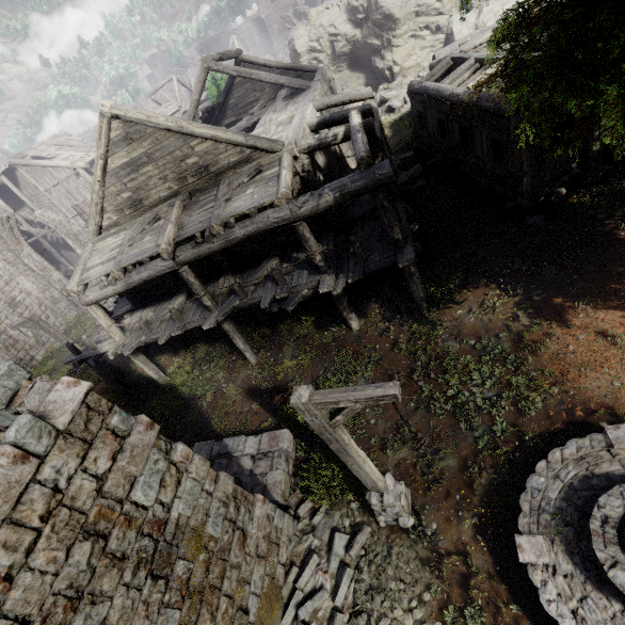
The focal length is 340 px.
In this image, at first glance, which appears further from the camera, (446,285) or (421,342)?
(446,285)

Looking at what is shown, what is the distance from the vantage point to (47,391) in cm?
451

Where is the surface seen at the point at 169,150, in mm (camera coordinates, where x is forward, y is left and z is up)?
(11157, 4561, 5129)

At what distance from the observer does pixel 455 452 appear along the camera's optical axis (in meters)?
7.83

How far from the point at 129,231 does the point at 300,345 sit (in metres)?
7.39

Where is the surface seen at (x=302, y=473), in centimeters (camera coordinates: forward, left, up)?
(935, 27, -446)

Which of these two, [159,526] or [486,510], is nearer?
[159,526]

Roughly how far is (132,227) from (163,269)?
2.91m

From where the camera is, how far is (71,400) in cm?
442

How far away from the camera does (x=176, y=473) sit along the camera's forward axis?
5.52 meters

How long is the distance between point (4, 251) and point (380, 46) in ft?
99.6

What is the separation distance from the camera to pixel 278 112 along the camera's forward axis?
16464 millimetres

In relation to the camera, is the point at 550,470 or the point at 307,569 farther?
the point at 307,569

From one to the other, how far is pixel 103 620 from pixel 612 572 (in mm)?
7095

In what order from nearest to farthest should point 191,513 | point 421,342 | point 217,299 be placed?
point 191,513
point 421,342
point 217,299

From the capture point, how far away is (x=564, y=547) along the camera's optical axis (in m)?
5.58

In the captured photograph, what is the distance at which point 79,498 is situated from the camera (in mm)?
4168

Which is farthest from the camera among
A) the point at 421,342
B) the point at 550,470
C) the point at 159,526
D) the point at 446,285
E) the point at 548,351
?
the point at 446,285

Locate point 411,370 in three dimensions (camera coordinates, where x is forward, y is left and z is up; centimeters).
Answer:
(990, -291, -173)

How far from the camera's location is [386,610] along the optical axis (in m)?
6.53

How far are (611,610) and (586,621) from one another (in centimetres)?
41

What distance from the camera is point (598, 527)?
17.6 feet

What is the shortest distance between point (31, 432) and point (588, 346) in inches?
417
